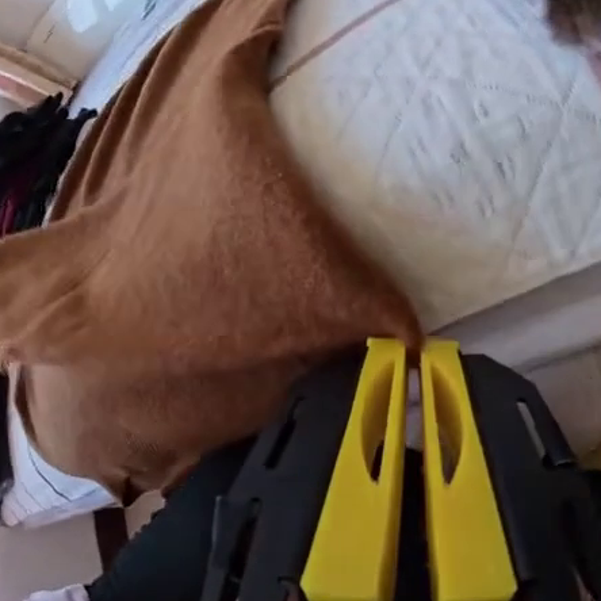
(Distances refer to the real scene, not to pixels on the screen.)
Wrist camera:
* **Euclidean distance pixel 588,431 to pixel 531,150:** 23.7 inches
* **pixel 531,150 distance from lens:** 4.9 inches
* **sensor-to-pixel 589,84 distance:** 4.1 inches
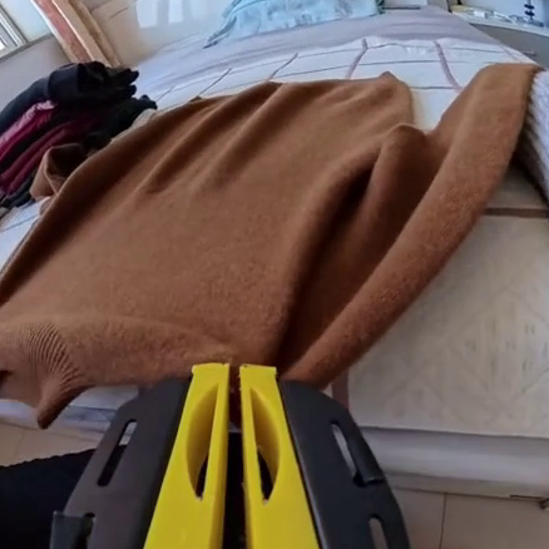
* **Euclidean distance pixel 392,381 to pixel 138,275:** 9.8 inches
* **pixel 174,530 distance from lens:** 2.1 inches
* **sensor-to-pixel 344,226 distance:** 11.3 inches
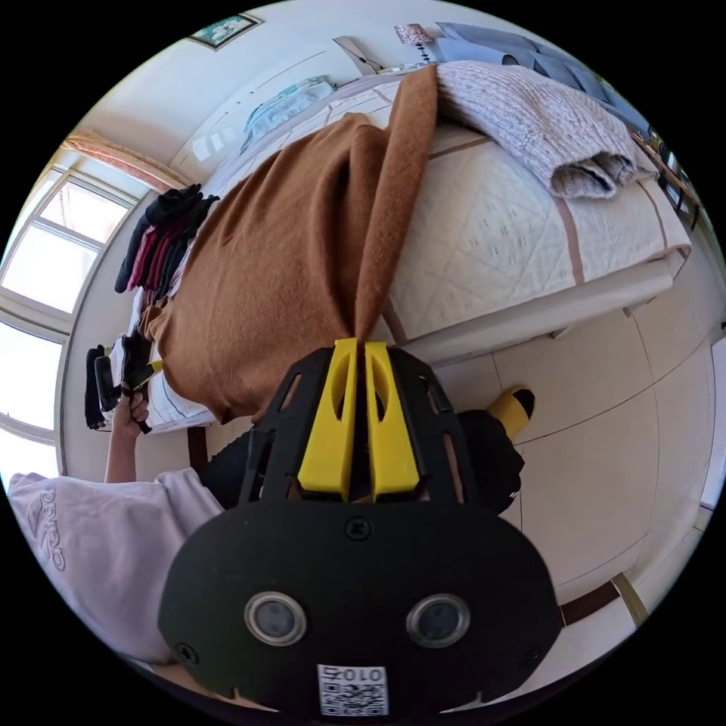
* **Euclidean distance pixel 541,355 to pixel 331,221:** 28.9 inches
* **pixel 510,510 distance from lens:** 20.1 inches
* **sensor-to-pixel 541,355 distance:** 21.7 inches
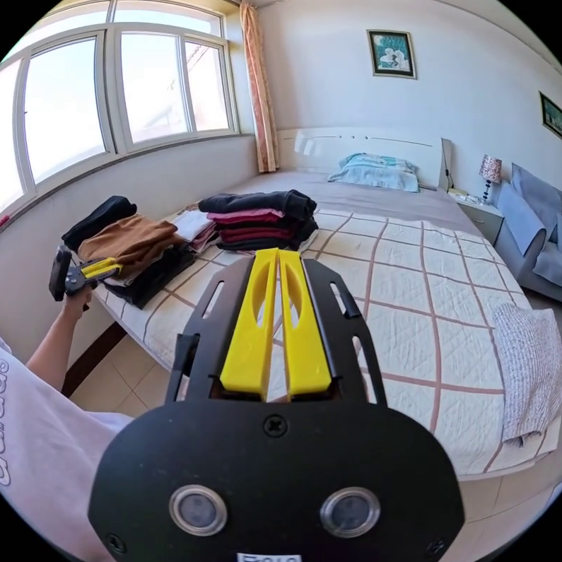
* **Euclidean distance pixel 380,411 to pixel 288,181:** 76.1 inches
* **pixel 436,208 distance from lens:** 40.5 inches
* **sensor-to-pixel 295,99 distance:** 66.8 inches
